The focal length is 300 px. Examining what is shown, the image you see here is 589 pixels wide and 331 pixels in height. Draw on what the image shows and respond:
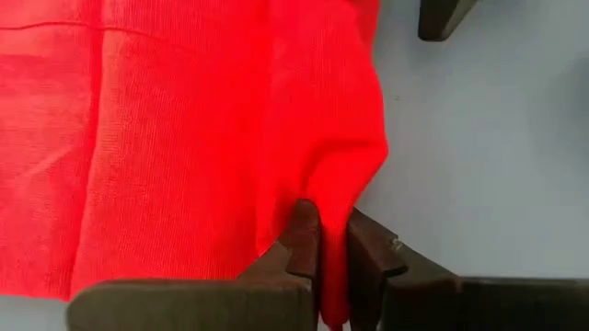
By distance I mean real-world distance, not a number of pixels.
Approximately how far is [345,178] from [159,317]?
0.216 ft

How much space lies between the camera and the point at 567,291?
0.034m

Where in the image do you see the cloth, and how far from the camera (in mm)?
(333,277), 83 mm

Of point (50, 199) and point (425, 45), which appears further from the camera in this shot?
point (425, 45)

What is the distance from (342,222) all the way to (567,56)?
148 millimetres

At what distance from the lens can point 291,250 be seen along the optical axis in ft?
0.226

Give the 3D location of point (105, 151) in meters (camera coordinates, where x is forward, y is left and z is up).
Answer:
(0.104, 0.067, 0.006)

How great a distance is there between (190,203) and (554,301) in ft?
0.325

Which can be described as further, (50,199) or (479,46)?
(479,46)

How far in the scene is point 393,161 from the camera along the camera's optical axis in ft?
0.401

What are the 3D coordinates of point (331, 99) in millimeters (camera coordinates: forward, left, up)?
(99, -11, 23)

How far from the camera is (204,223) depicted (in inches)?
4.18

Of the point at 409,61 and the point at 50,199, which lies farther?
the point at 409,61

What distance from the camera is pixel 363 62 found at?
101 mm

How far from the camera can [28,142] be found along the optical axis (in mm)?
105

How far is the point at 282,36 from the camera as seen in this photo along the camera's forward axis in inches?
4.45

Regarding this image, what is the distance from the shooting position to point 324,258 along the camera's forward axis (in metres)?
0.084

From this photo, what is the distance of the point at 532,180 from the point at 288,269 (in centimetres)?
12.7
